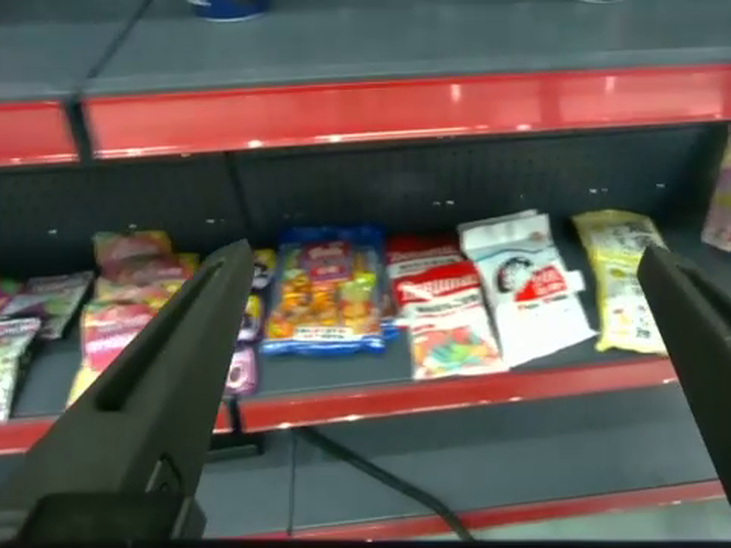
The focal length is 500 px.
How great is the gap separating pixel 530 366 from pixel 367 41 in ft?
1.483

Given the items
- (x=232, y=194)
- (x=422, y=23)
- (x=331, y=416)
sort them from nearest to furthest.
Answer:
1. (x=422, y=23)
2. (x=331, y=416)
3. (x=232, y=194)

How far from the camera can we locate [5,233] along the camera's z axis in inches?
31.51

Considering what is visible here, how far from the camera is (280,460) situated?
0.976 m

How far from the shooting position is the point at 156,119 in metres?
0.359

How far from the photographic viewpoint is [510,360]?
2.135 ft

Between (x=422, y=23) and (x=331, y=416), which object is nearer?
(x=422, y=23)

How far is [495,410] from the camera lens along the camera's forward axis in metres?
1.013

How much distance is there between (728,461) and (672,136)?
2.660 feet

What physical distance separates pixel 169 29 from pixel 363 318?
393 mm

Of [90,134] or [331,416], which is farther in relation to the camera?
[331,416]

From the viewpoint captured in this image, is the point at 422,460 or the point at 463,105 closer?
the point at 463,105

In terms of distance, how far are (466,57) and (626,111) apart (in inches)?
4.99

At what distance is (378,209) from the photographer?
80.3cm

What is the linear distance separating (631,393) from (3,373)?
3.572 feet

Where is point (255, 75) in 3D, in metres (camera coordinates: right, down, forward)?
(-0.076, -0.138, 0.359)

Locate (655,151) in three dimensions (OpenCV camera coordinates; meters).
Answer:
(0.460, -0.195, 0.756)

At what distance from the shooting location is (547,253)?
0.718 m

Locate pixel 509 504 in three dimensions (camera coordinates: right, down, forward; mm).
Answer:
(267, 429, 899)

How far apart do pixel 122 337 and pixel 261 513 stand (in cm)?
44.2

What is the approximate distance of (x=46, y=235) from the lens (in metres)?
0.807

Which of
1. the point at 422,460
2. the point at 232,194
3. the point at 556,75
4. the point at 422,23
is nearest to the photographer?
the point at 556,75

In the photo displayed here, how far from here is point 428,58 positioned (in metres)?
0.368
